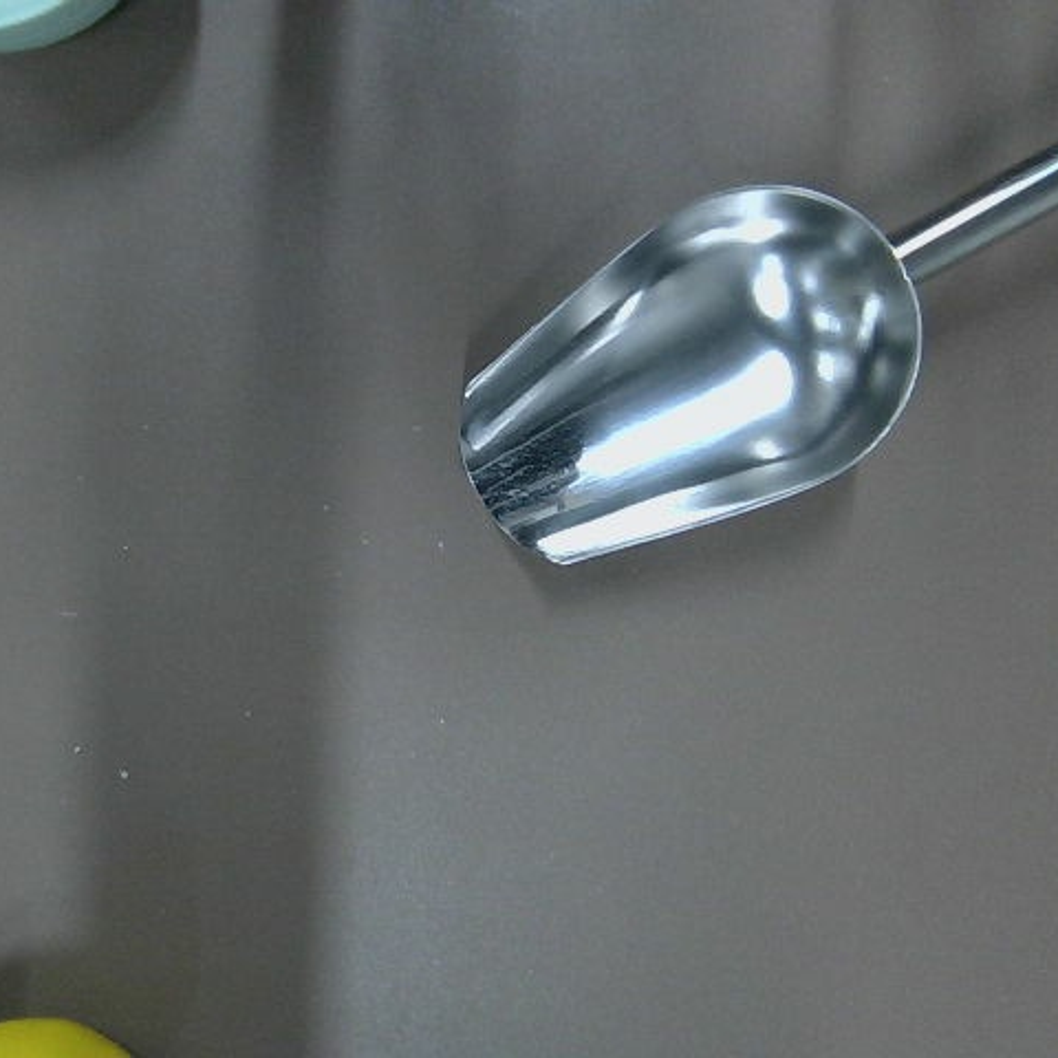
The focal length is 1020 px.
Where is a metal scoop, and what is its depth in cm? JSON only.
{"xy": [737, 358], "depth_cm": 33.1}
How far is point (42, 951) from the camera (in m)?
0.372
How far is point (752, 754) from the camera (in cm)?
35.4
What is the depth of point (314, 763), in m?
0.364
